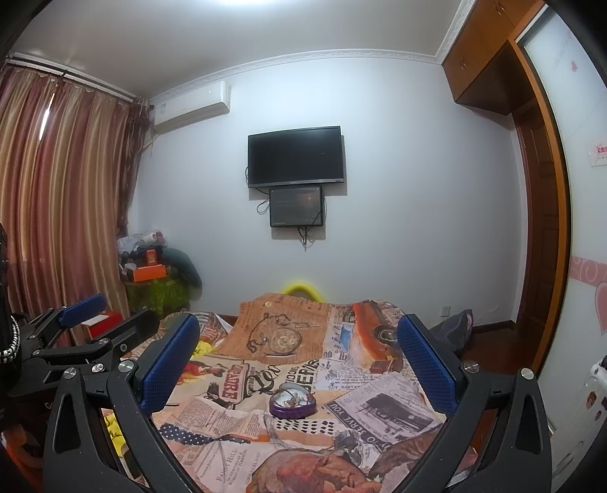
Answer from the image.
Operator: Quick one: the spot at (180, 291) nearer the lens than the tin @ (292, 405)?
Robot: No
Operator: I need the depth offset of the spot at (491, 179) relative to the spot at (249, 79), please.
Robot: Roughly -0.30 m
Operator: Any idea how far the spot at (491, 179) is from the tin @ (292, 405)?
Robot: Roughly 2.13 m
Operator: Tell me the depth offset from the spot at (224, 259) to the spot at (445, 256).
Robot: Roughly -0.34 m
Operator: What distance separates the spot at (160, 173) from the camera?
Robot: Roughly 1.97 m
